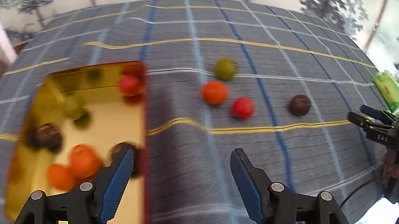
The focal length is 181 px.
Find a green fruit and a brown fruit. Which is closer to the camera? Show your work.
Green fruit: pixel (225, 68), depth ≈ 27.6 cm
Brown fruit: pixel (300, 104), depth ≈ 23.7 cm
Depths: 23.7 < 27.6
Closer to the camera: brown fruit
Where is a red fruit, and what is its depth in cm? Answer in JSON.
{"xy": [243, 107], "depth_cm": 23.0}
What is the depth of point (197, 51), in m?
0.342
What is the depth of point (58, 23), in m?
0.488
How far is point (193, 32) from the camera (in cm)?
39.5
